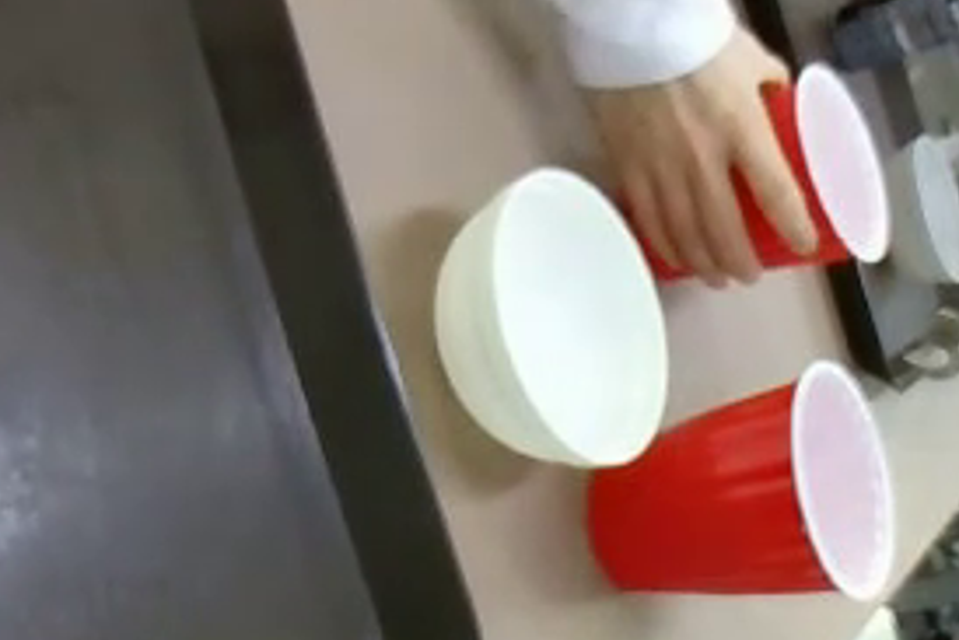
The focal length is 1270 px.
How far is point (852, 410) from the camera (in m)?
0.54
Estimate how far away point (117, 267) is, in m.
0.34
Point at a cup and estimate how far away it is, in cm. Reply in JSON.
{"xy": [768, 494], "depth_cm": 47.7}
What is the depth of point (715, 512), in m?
0.49
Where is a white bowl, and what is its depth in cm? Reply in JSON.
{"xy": [547, 309], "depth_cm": 46.4}
